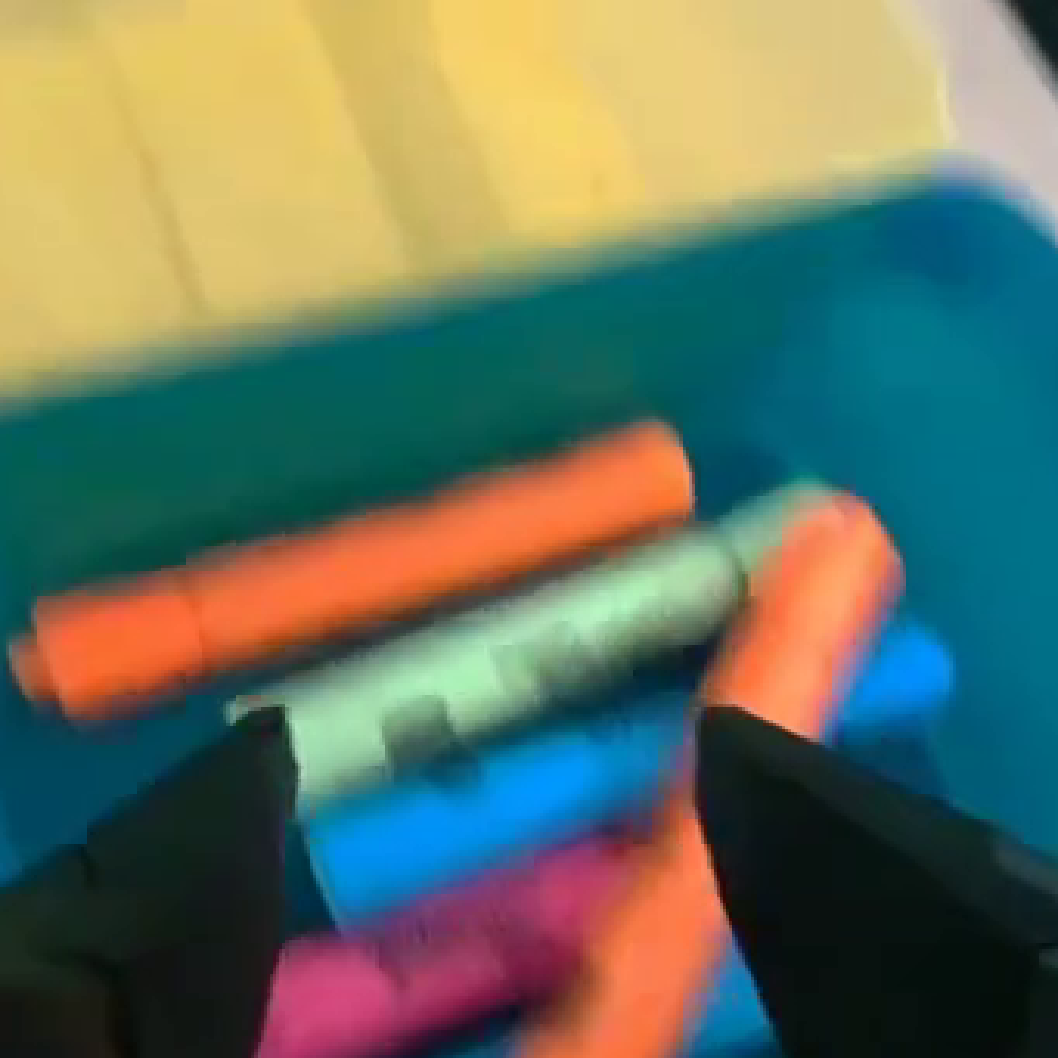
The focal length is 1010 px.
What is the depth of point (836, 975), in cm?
7.9
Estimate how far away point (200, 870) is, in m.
0.073
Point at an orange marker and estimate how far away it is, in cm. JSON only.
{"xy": [175, 625], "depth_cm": 16.0}
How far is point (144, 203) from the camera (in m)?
0.205
